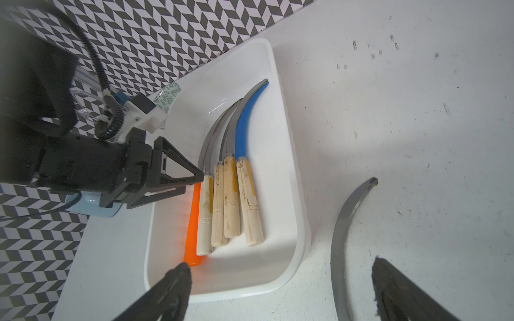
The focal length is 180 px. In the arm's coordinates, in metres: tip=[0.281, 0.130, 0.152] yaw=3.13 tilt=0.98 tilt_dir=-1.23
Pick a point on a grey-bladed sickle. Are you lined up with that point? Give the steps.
Grey-bladed sickle: at (352, 203)
Where the gripper would land if it went straight down: (324, 262)
Error right in the picture ≈ 0.039 m
Error up in the picture ≈ 0.060 m
Picture right, in the arm's axes = (cos(yaw), sin(yaw)) = (cos(3.13), sin(3.13)) = (-1.000, 0.012)
Picture up, in the arm's axes = (-sin(yaw), cos(yaw)) = (-0.012, -1.000)
Move = error right × picture right + error up × picture up = 0.039 × (-1.000, 0.012) + 0.060 × (-0.012, -1.000) = (-0.040, -0.060) m
New position = tip + move = (0.281, 0.130) + (-0.040, -0.060) = (0.241, 0.070) m
Distance to move = √((-0.040)² + (-0.060)²) = 0.072 m
Lined up (within 0.02 m)? 0.072 ≥ 0.02, so no
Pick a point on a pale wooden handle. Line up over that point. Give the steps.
Pale wooden handle: at (252, 223)
Where the gripper would land if it went straight down: (324, 262)
Error right in the picture ≈ -0.089 m
Error up in the picture ≈ 0.043 m
Picture right, in the arm's axes = (cos(yaw), sin(yaw)) = (cos(3.13), sin(3.13)) = (-1.000, 0.012)
Picture up, in the arm's axes = (-sin(yaw), cos(yaw)) = (-0.012, -1.000)
Move = error right × picture right + error up × picture up = -0.089 × (-1.000, 0.012) + 0.043 × (-0.012, -1.000) = (0.088, -0.044) m
New position = tip + move = (0.281, 0.130) + (0.088, -0.044) = (0.369, 0.086) m
Distance to move = √(0.088² + (-0.044)²) = 0.098 m
Lined up before the move (within 0.02 m)? 0.098 ≥ 0.02, so no
